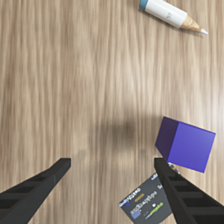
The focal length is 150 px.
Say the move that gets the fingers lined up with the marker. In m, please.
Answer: 0.062 m to the right / 0.151 m up
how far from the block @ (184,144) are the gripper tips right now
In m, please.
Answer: about 0.069 m
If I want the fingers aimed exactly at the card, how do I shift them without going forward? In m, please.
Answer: 0.038 m to the right / 0.086 m down
